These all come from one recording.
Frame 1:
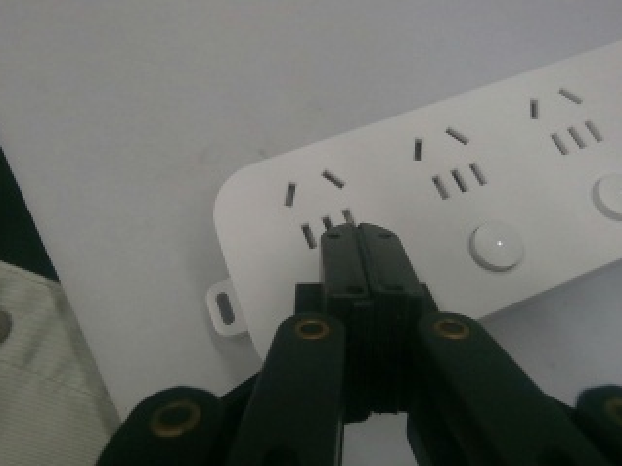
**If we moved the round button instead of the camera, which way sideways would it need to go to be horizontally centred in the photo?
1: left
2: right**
1

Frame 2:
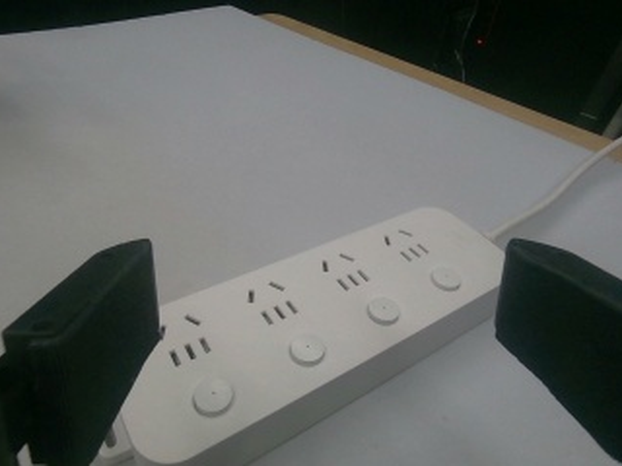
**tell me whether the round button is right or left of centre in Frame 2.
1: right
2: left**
2

